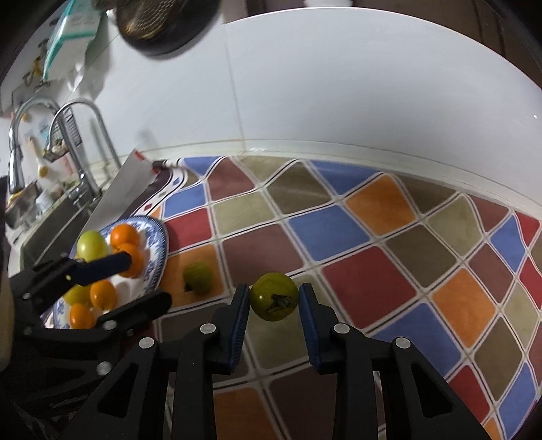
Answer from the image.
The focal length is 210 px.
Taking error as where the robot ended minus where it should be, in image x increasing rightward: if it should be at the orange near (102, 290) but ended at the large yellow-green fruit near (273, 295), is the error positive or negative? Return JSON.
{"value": "positive"}

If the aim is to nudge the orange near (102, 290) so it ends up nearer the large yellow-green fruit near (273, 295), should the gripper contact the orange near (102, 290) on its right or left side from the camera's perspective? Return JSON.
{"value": "left"}

